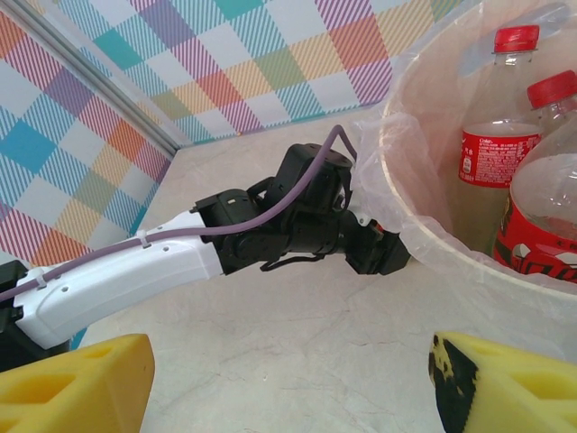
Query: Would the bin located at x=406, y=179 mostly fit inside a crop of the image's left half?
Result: no
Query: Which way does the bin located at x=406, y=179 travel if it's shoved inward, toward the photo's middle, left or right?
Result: left
